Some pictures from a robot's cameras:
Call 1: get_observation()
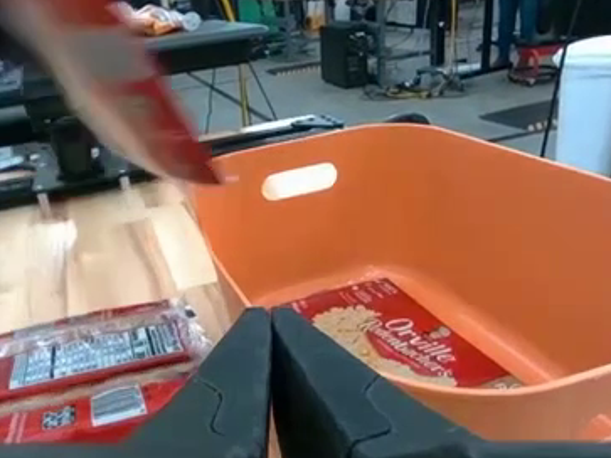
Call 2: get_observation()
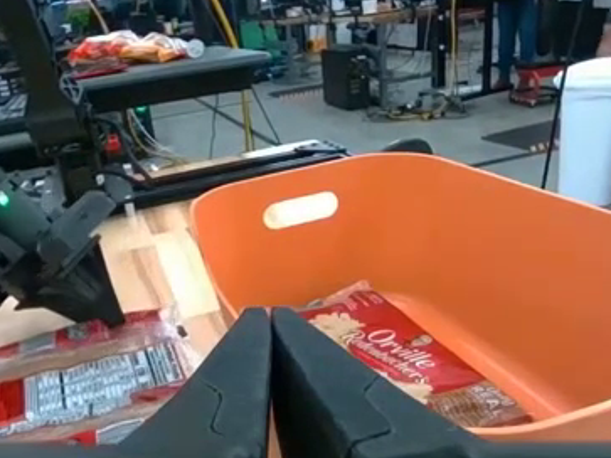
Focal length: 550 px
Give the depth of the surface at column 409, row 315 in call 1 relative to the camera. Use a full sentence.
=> Measured from the camera, the surface at column 409, row 315 in call 1 is 39.1cm away.
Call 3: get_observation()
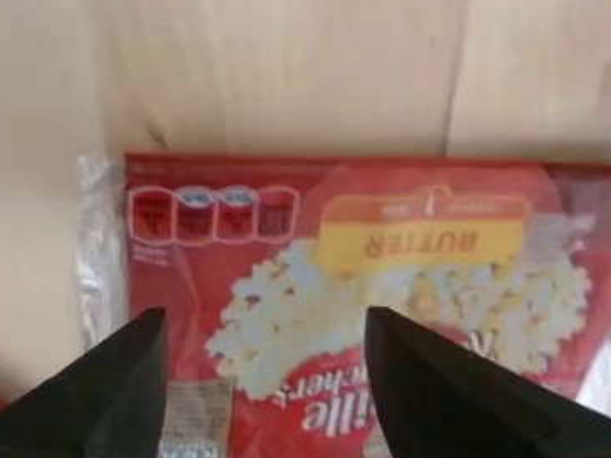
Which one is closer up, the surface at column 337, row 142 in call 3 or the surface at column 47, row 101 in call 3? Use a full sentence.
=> Looking at the surface at column 337, row 142 in call 3 and the surface at column 47, row 101 in call 3, what sits nearer the lens is the surface at column 47, row 101 in call 3.
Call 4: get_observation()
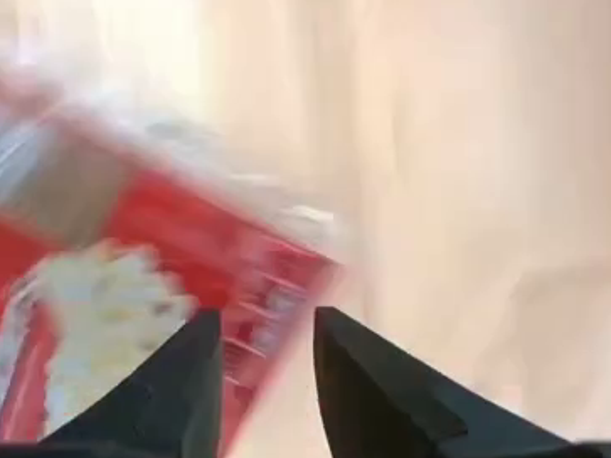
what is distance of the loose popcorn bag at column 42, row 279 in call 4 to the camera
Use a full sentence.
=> The distance from the camera to the loose popcorn bag at column 42, row 279 in call 4 is 13.8cm.
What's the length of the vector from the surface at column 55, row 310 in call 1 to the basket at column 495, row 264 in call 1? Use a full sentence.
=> The surface at column 55, row 310 in call 1 and the basket at column 495, row 264 in call 1 are 34.1cm apart.
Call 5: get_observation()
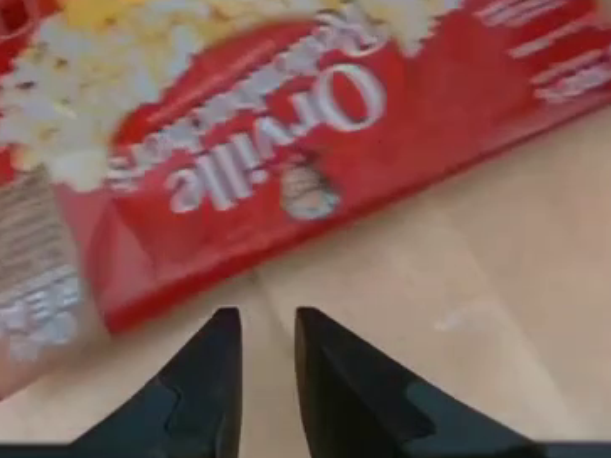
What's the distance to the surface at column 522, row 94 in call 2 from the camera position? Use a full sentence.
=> The estimated depth of the surface at column 522, row 94 in call 2 from the camera is 367.3cm.
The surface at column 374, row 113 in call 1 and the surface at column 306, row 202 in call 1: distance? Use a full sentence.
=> The segment joining the surface at column 374, row 113 in call 1 and the surface at column 306, row 202 in call 1 has a length of 301.3cm.
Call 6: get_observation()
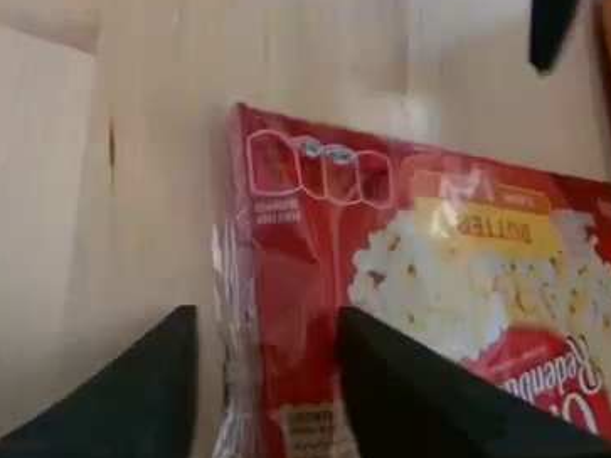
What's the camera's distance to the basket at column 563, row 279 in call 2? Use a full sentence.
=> The distance between the lens and the basket at column 563, row 279 in call 2 is 32.2cm.
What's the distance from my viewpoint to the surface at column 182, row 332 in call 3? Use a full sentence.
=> The surface at column 182, row 332 in call 3 has a depth from the camera of 13.8cm.
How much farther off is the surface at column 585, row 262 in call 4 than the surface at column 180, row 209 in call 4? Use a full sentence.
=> Relative to the camera, the surface at column 585, row 262 in call 4 is deeper than the surface at column 180, row 209 in call 4 by 4.2cm.
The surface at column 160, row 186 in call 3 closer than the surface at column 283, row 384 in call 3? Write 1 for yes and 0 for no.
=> 1
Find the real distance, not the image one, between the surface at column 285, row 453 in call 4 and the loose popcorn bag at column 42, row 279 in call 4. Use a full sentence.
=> Measured in 3D, the distance from the surface at column 285, row 453 in call 4 to the loose popcorn bag at column 42, row 279 in call 4 is 8.8cm.
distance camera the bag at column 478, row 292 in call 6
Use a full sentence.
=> The bag at column 478, row 292 in call 6 lies at roughly 14.0cm from the camera.
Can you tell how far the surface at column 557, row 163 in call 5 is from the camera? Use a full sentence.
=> As far as I can tell, the surface at column 557, row 163 in call 5 is 14.7cm from the camera.
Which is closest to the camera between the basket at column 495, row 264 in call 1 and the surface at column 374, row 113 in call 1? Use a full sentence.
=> Of the basket at column 495, row 264 in call 1 and the surface at column 374, row 113 in call 1, the one in front from the camera's view is the basket at column 495, row 264 in call 1.
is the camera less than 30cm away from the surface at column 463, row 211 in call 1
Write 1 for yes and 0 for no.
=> 0
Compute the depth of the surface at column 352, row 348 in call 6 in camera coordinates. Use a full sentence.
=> The z-distance from the camera to the surface at column 352, row 348 in call 6 is 9.7cm.
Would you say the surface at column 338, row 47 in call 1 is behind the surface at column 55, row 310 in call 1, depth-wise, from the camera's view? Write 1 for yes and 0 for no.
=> 1
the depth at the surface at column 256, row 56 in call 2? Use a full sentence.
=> The estimated depth of the surface at column 256, row 56 in call 2 from the camera is 103.0cm.
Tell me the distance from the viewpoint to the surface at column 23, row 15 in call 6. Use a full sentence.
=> The z-distance from the camera to the surface at column 23, row 15 in call 6 is 9.6cm.
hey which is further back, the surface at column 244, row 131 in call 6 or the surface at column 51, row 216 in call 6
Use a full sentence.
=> Given the surface at column 244, row 131 in call 6 and the surface at column 51, row 216 in call 6, the farther one from the lens is the surface at column 244, row 131 in call 6.
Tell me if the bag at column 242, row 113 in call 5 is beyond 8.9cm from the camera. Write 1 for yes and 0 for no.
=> 1
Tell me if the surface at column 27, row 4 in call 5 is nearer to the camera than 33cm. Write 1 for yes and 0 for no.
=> 1
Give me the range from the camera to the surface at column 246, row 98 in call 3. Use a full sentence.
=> The range from the camera to the surface at column 246, row 98 in call 3 is 13.2cm.
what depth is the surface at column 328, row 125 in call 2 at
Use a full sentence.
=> The camera is separated from the surface at column 328, row 125 in call 2 by 366.5cm.
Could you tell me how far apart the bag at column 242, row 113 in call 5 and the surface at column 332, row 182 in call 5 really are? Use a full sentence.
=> The estimated distance from the surface at column 332, row 182 in call 5 to the bag at column 242, row 113 in call 5 is 2.6cm.
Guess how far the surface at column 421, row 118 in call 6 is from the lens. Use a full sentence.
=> Looking through the camera, the surface at column 421, row 118 in call 6 is about 16.3cm away.
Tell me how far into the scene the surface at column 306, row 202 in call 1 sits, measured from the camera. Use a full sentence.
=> The surface at column 306, row 202 in call 1 appears at a camera distance of 42.2cm.
